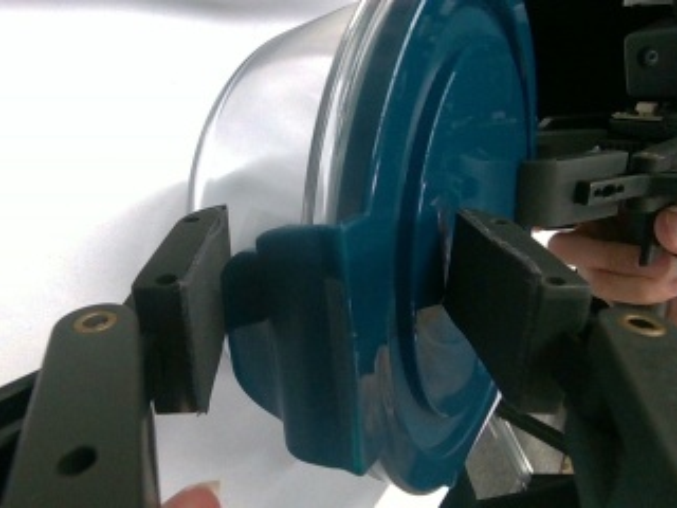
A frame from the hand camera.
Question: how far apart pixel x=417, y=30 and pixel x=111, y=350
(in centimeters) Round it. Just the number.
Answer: 8

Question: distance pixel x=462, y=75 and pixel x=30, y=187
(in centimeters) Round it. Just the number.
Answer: 13

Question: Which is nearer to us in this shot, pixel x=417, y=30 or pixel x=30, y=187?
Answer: pixel x=417, y=30

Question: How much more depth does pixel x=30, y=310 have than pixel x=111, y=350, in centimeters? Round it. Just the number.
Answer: 6

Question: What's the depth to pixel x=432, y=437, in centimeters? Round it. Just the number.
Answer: 14

